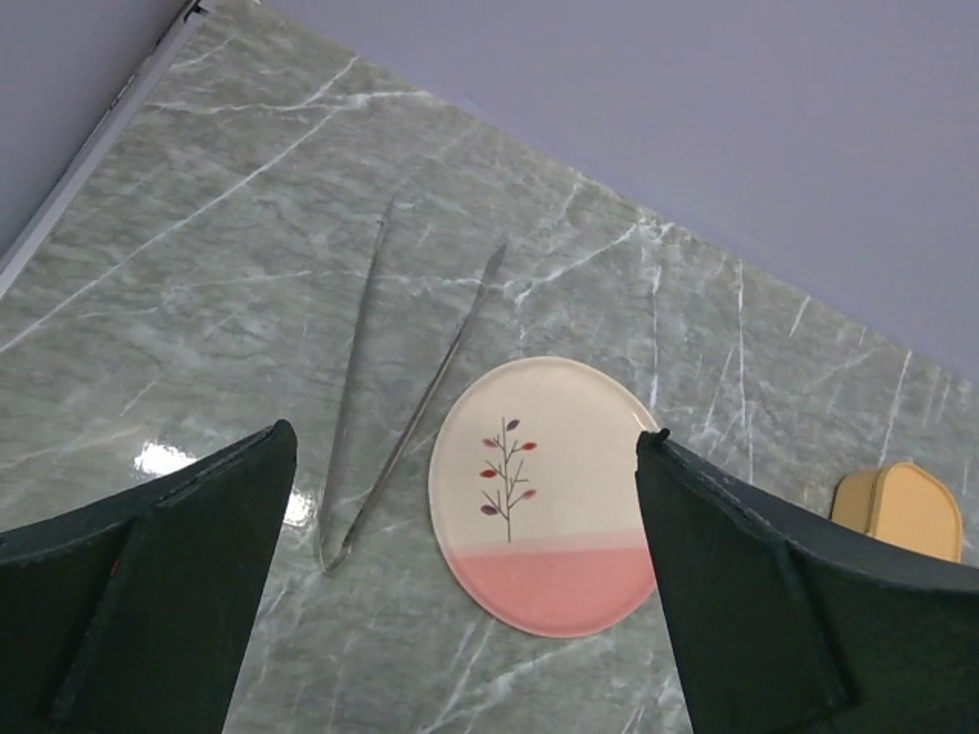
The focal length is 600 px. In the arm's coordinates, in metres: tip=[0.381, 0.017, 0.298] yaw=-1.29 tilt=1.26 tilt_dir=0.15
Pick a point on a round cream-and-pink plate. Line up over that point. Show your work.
Round cream-and-pink plate: at (531, 473)
Spot straight below the gripper: (324, 532)
Offset right in the image ≈ 0.147 m
Offset up in the image ≈ 0.049 m
Image right, in the arm's axes = (cos(yaw), sin(yaw)) = (cos(-1.29), sin(-1.29)) = (0.277, -0.961)
Image up, in the arm's axes = (-sin(yaw), cos(yaw)) = (0.961, 0.277)
Move = offset right × image right + offset up × image up = 0.147 × (0.277, -0.961) + 0.049 × (0.961, 0.277) = (0.088, -0.128) m
Target = tip + move = (0.381, 0.017) + (0.088, -0.128) = (0.469, -0.111) m
Distance to move = √(0.088² + (-0.128)²) = 0.155 m
Already lined up (within 0.02 m)? 0.155 ≥ 0.02, so no
